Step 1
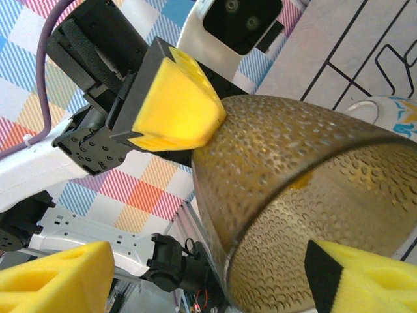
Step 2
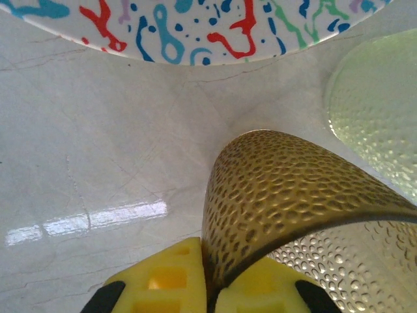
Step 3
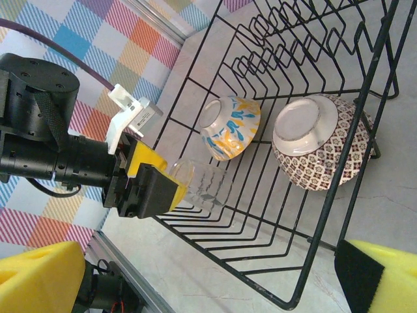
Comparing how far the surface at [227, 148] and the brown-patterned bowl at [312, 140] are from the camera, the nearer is the brown-patterned bowl at [312, 140].
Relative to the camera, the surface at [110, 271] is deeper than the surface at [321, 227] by 0.42 m.
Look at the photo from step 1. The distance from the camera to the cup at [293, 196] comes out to 0.12 m.
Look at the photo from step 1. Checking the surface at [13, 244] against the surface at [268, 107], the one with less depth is the surface at [268, 107].
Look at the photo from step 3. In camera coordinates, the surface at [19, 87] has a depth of 0.21 m.
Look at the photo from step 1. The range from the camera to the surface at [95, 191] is 0.74 m.
